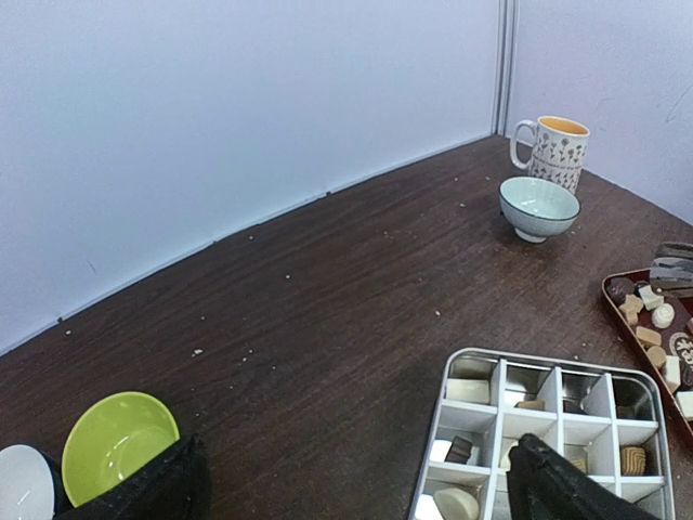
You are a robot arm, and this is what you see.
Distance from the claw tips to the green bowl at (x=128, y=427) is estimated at 27 cm.
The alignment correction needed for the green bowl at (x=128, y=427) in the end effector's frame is 20 cm to the left and 14 cm down.
